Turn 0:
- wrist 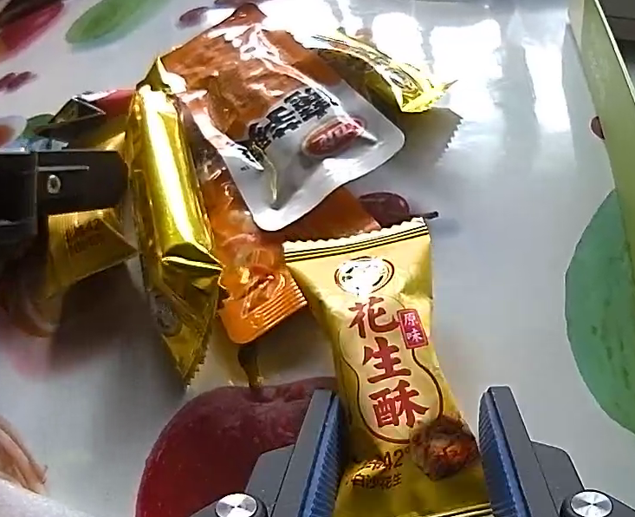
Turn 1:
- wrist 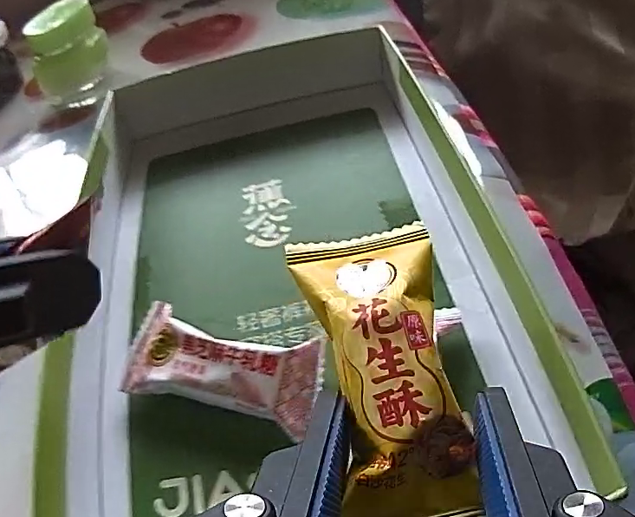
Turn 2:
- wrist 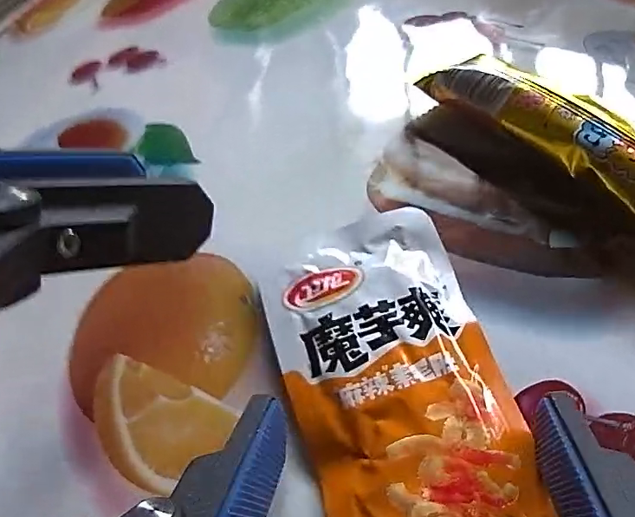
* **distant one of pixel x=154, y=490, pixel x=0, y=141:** pixel x=0, y=141
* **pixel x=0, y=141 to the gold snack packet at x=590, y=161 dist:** 28.6 centimetres
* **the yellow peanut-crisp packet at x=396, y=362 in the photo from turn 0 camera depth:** 11.4 centimetres
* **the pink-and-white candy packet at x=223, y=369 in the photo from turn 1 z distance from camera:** 15.5 centimetres
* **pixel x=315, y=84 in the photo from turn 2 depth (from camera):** 21.9 centimetres
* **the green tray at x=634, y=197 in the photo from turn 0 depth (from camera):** 13.2 centimetres
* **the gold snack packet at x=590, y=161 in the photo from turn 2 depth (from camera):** 14.1 centimetres
